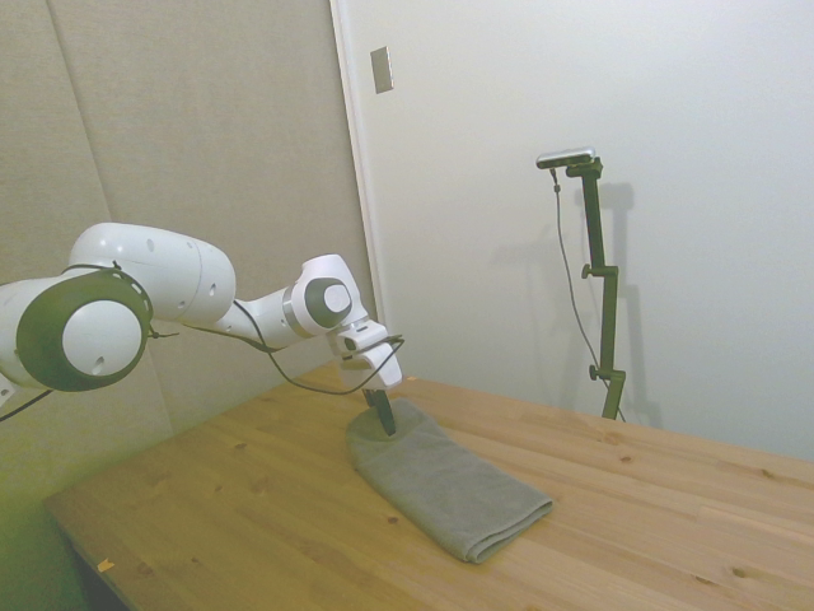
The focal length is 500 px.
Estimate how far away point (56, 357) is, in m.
0.422
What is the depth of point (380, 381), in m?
0.844
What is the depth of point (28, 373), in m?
0.438
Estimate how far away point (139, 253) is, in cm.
53.5
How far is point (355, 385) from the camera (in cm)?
94.8
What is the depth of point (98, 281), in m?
0.459
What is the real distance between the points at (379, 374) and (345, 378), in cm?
16.6
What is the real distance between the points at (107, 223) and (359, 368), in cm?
48.0
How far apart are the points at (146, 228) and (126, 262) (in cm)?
5.6
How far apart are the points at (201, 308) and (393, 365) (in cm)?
34.2
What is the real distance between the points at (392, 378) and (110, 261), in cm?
45.9
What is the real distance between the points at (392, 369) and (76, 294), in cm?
49.7
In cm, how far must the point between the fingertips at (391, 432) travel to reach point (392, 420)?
2.5
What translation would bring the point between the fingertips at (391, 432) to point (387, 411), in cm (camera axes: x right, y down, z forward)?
-0.7, -4.1, -1.5
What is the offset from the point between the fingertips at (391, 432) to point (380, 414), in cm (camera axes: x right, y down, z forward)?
-1.8, -3.7, -1.9
